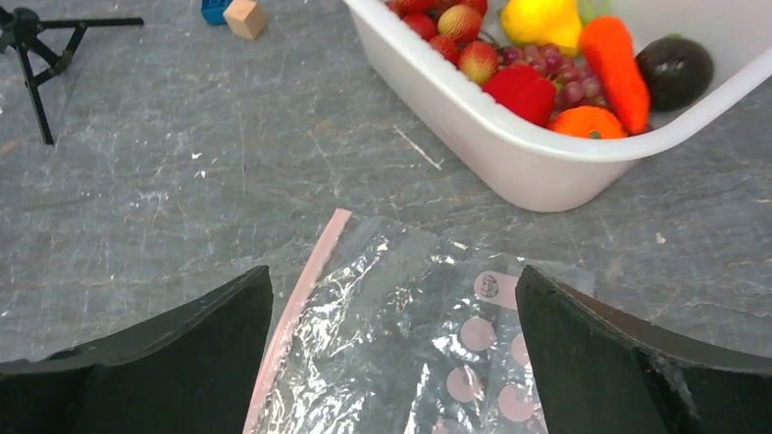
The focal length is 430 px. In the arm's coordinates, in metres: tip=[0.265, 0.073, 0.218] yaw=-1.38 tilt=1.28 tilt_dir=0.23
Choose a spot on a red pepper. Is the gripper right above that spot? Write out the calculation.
Red pepper: pixel (520, 87)
Where the gripper would land: (424, 344)
Offset right in the picture ~ 0.086 m
Offset up in the picture ~ 0.195 m
Picture right, in the arm's axes = (cos(yaw), sin(yaw)) = (cos(-1.38), sin(-1.38)) = (0.190, -0.982)
Picture up, in the arm's axes = (-sin(yaw), cos(yaw)) = (0.982, 0.190)
Move = offset right * picture right + offset up * picture up = 0.086 * (0.190, -0.982) + 0.195 * (0.982, 0.190) = (0.208, -0.047) m
Goal = tip + move = (0.265, 0.073) + (0.208, -0.047) = (0.473, 0.026) m
Length of the move = sqrt(0.208**2 + (-0.047)**2) = 0.213 m
Lined up (within 0.02 m)? 0.213 >= 0.02, so no
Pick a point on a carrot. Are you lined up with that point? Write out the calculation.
Carrot: pixel (606, 45)
Where the gripper would land: (424, 344)
Offset right in the picture ~ 0.171 m
Offset up in the picture ~ 0.251 m
Picture right, in the arm's axes = (cos(yaw), sin(yaw)) = (cos(-1.38), sin(-1.38)) = (0.190, -0.982)
Picture up, in the arm's axes = (-sin(yaw), cos(yaw)) = (0.982, 0.190)
Move = offset right * picture right + offset up * picture up = 0.171 * (0.190, -0.982) + 0.251 * (0.982, 0.190) = (0.279, -0.120) m
Goal = tip + move = (0.265, 0.073) + (0.279, -0.120) = (0.544, -0.047) m
Length of the move = sqrt(0.279**2 + (-0.120)**2) = 0.304 m
Lined up (within 0.02 m)? 0.304 >= 0.02, so no
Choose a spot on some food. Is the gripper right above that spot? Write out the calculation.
Food: pixel (676, 65)
Where the gripper would land: (424, 344)
Offset right in the picture ~ 0.219 m
Offset up in the picture ~ 0.217 m
Picture right, in the arm's axes = (cos(yaw), sin(yaw)) = (cos(-1.38), sin(-1.38)) = (0.190, -0.982)
Picture up, in the arm's axes = (-sin(yaw), cos(yaw)) = (0.982, 0.190)
Move = offset right * picture right + offset up * picture up = 0.219 * (0.190, -0.982) + 0.217 * (0.982, 0.190) = (0.255, -0.174) m
Goal = tip + move = (0.265, 0.073) + (0.255, -0.174) = (0.520, -0.101) m
Length of the move = sqrt(0.255**2 + (-0.174)**2) = 0.309 m
Lined up (within 0.02 m)? 0.309 >= 0.02, so no
